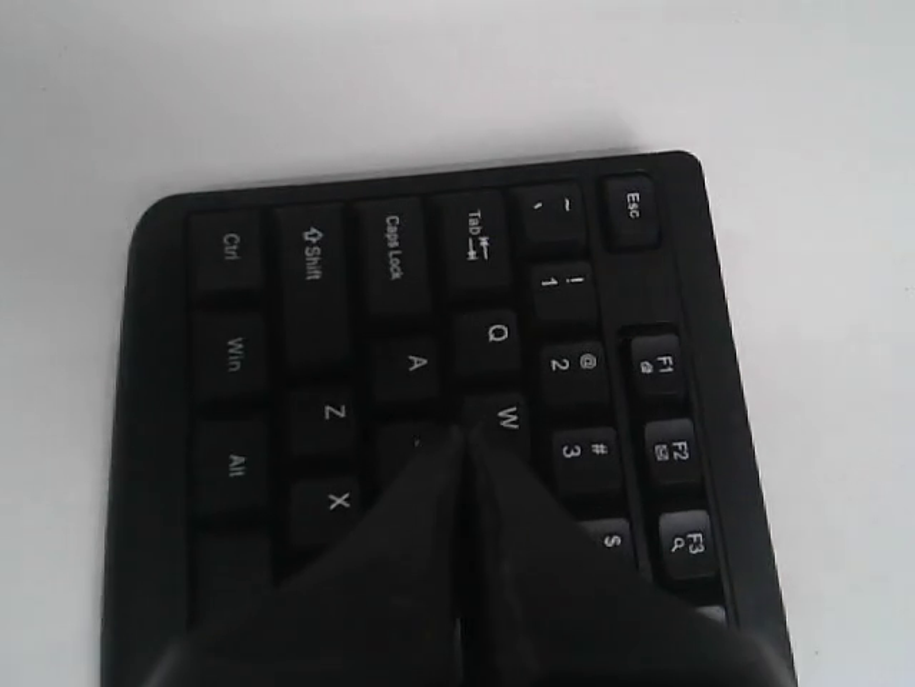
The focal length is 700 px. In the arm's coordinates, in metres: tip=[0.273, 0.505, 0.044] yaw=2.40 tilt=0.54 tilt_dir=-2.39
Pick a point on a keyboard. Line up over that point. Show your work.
Keyboard: at (312, 328)
Going straight down, the gripper lands at: (448, 491)
Offset right in the picture: about -0.033 m
Offset up in the picture: about 0.036 m
Picture right, in the arm's axes = (cos(yaw), sin(yaw)) = (cos(2.40), sin(2.40)) = (-0.737, 0.675)
Picture up, in the arm's axes = (-sin(yaw), cos(yaw)) = (-0.675, -0.737)
Move = offset right * picture right + offset up * picture up = -0.033 * (-0.737, 0.675) + 0.036 * (-0.675, -0.737) = (0.000, -0.049) m
Goal = tip + move = (0.273, 0.505) + (0.000, -0.049) = (0.273, 0.456) m
Distance to move = sqrt(0.000^2 + (-0.049)^2) = 0.049 m
Already lined up (within 0.02 m)? 0.049 >= 0.02, so no
